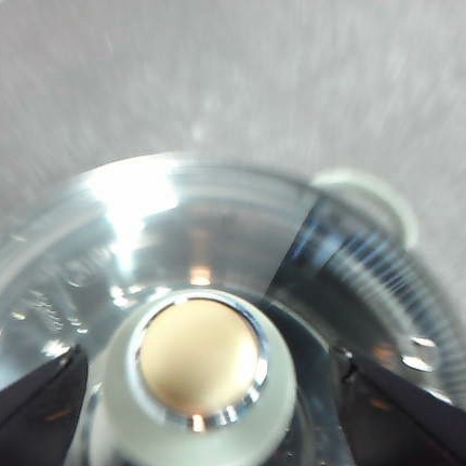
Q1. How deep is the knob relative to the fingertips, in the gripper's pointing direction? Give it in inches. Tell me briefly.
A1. 0.6 inches forward.

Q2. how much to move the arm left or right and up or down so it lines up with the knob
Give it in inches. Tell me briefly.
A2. The offset is 0.1 inches left and 0.9 inches down.

